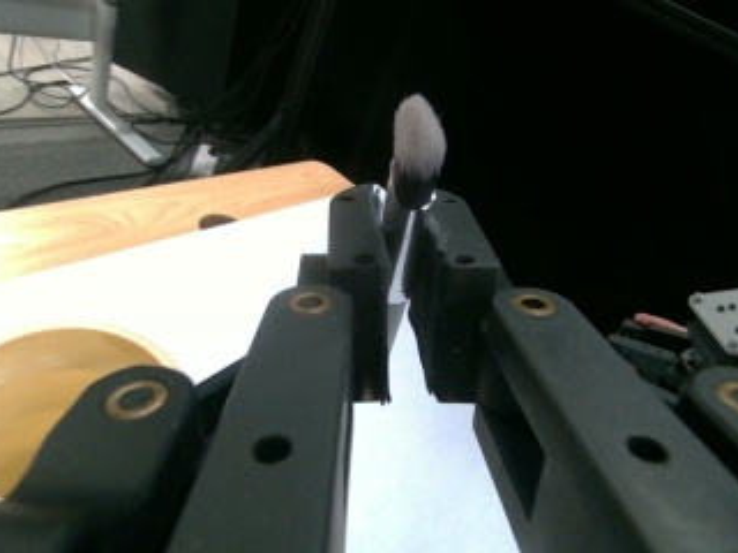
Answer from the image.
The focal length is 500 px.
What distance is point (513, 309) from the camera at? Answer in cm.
That's 7.8 centimetres.
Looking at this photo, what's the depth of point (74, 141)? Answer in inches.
It's 66.8 inches away.
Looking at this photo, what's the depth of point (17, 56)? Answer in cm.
195.1 centimetres or so.
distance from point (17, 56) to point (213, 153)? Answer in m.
Close to 0.870 metres.
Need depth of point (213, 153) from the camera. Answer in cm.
I'd estimate 196.1 centimetres.
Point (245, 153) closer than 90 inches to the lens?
yes
